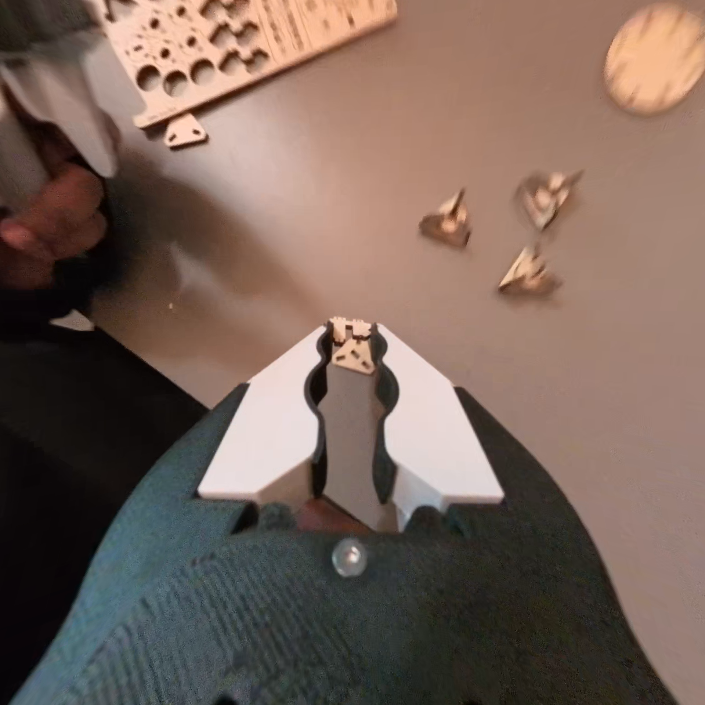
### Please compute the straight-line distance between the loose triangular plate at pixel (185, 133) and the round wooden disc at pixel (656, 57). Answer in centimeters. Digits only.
29.4

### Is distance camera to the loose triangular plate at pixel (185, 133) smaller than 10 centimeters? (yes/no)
No

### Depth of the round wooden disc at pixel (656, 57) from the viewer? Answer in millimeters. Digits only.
173

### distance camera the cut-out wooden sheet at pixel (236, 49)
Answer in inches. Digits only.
7.7

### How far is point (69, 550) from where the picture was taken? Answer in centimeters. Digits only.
16.4

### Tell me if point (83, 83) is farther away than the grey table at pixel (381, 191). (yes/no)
No

